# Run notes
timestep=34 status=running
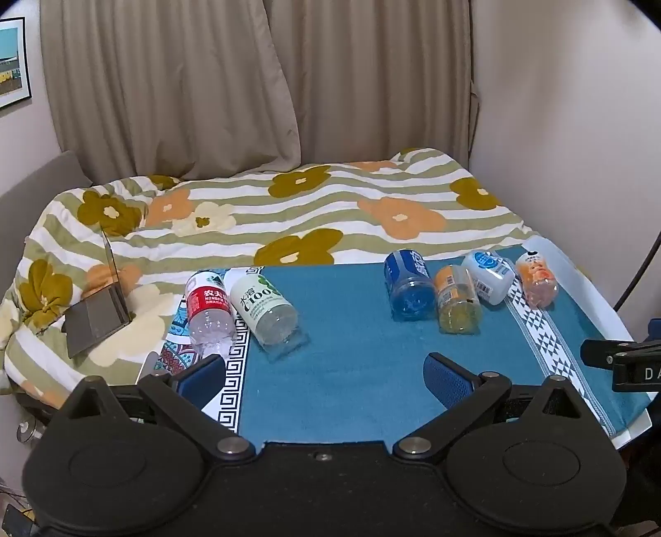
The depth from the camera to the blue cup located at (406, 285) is 38.3 cm.
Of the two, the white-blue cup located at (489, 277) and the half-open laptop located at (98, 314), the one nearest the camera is the white-blue cup.
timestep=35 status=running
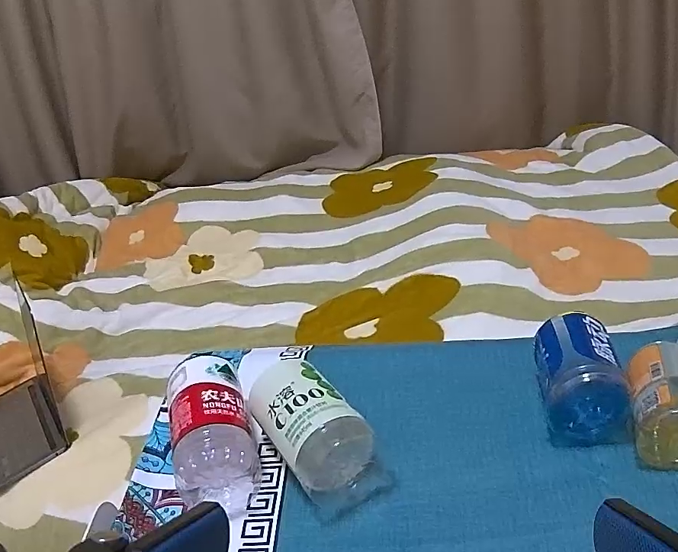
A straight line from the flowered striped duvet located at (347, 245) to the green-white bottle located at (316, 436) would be 76.2 cm long.
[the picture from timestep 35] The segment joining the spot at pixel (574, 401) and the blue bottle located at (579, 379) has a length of 1.6 cm.
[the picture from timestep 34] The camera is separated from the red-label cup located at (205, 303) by 37.5 cm.
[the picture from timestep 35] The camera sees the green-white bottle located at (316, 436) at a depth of 35.6 cm.
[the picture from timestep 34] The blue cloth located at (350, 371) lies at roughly 35.9 cm from the camera.
